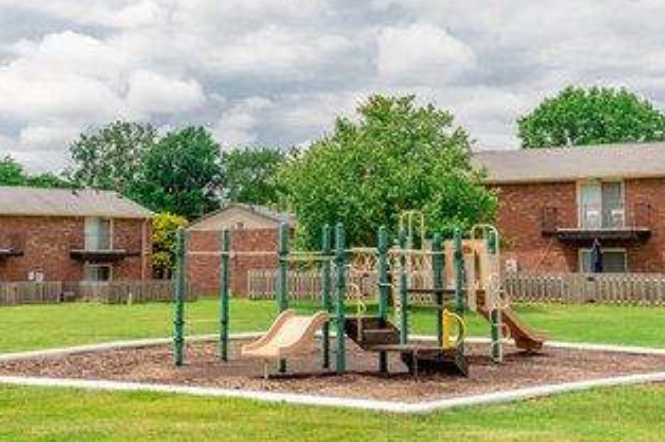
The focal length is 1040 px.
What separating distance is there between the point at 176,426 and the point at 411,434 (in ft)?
8.18

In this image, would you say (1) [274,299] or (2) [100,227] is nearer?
(1) [274,299]

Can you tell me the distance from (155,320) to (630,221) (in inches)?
992

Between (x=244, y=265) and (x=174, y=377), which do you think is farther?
(x=244, y=265)

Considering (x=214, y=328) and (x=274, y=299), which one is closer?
(x=214, y=328)

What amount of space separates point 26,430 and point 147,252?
56.2 m

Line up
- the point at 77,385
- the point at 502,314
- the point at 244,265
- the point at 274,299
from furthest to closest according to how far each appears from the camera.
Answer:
the point at 244,265 → the point at 274,299 → the point at 502,314 → the point at 77,385

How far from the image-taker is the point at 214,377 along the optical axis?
15485mm

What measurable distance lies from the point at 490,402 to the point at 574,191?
38115 mm

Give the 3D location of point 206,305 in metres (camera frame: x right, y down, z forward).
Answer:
(-5.30, 3.55, 43.70)

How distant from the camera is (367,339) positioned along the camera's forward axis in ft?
54.9

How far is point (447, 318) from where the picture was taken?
57.3ft

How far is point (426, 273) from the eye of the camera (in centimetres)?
2074

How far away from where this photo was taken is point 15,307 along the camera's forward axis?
155ft

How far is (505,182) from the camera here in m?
50.8

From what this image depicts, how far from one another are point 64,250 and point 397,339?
4801 cm

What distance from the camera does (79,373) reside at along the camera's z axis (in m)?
15.8

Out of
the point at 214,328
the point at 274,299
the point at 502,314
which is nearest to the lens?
the point at 502,314

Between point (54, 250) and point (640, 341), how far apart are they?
44.8m

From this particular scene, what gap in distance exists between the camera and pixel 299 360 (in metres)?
18.5

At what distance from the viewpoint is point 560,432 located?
10871 millimetres

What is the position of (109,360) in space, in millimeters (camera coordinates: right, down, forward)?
(-3808, 2376, 17720)

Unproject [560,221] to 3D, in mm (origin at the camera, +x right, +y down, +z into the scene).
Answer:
(10816, -25, 49928)
